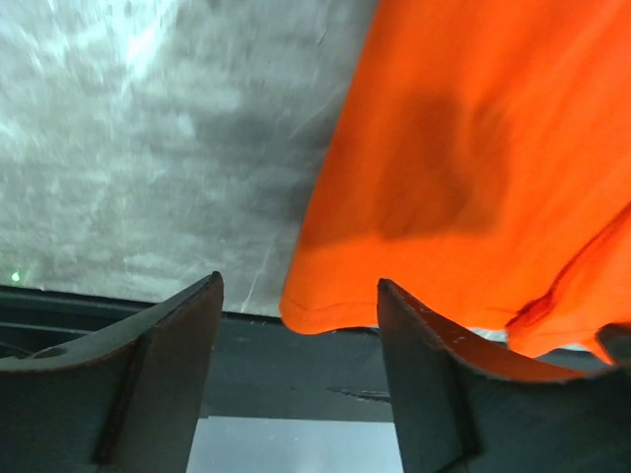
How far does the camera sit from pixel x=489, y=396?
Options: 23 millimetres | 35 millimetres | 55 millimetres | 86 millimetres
55 millimetres
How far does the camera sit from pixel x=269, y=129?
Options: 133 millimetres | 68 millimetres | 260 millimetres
133 millimetres
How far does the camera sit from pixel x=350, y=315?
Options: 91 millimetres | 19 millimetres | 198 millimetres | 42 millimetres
198 millimetres
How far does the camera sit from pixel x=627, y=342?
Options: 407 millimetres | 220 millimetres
220 millimetres
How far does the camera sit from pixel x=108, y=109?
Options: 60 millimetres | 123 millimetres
123 millimetres
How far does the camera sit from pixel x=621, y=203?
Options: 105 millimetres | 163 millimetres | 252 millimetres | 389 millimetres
163 millimetres
